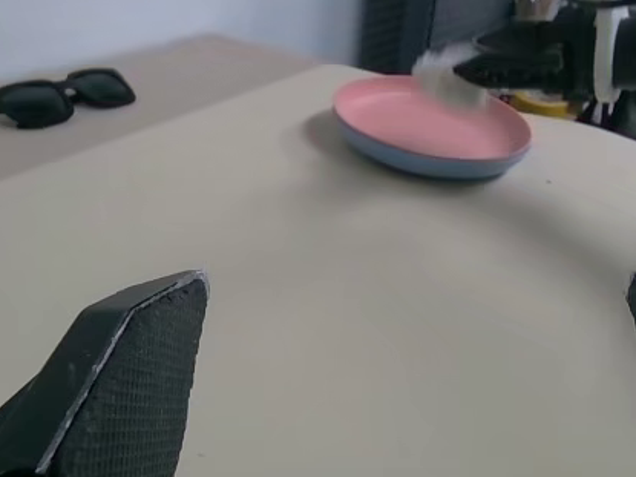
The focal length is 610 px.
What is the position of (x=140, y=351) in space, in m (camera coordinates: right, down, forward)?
(-0.022, 0.014, 0.077)

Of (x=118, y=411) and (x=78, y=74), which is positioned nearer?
(x=118, y=411)

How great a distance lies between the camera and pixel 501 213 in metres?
0.46

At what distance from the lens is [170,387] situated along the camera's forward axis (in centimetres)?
8.7

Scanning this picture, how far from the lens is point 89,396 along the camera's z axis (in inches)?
2.57

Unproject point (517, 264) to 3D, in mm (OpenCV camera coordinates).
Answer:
(134, 18, 398)

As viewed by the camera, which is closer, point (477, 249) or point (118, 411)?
point (118, 411)

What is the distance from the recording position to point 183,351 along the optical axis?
9.3 cm

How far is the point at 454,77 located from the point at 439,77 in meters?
0.01

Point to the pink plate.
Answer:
(431, 121)

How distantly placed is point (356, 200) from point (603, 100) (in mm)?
186

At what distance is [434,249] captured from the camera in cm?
40.5

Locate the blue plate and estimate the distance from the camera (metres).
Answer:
(408, 161), 0.493 metres

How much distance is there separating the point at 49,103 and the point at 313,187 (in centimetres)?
25.7

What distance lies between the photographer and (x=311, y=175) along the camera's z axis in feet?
1.62

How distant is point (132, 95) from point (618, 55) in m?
0.44

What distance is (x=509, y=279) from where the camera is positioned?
1.248ft

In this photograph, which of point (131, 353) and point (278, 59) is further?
point (278, 59)

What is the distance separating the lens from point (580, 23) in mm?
384
